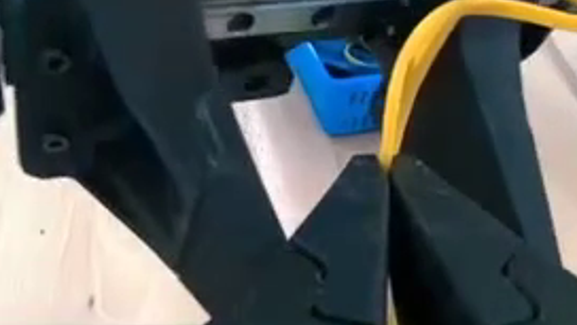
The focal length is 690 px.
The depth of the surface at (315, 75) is 42 centimeters.
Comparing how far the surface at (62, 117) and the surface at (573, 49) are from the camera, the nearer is the surface at (62, 117).
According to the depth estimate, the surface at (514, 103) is 14 centimeters from the camera.
